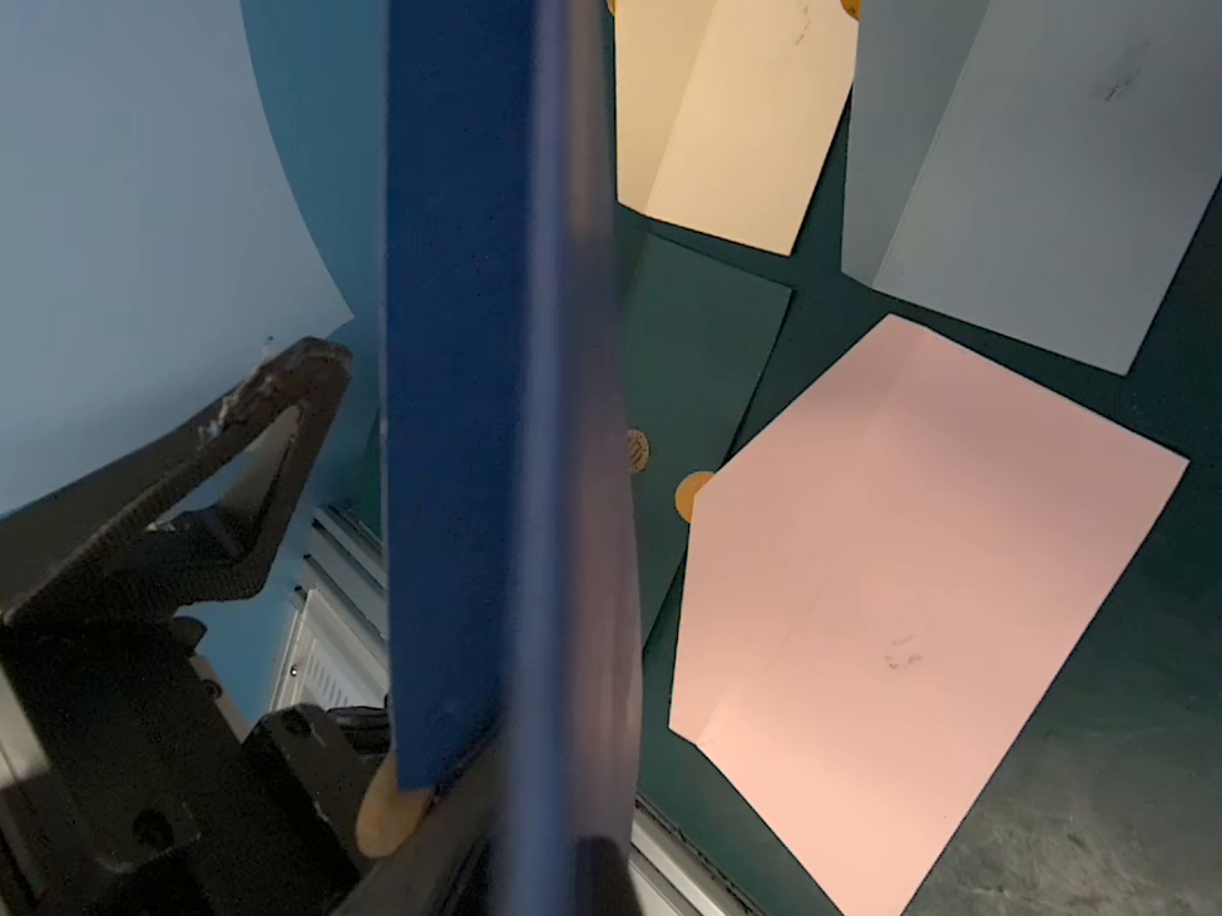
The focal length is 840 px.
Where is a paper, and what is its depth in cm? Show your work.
Location: (923, 529)
Endpoints: (743, 795), (1013, 373)
Size in pixels = √((1013 - 743)² + (795 - 373)²) = 501 px
Real size ≈ 21.8 cm
Depth = focal length · real size / size in pixels = 840 · 21.8 / 501 = 36.6 cm
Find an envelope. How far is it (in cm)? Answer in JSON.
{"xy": [738, 33], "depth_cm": 47.7}
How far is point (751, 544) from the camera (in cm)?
42.4
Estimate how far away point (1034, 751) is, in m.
0.321
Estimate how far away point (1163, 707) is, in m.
0.294
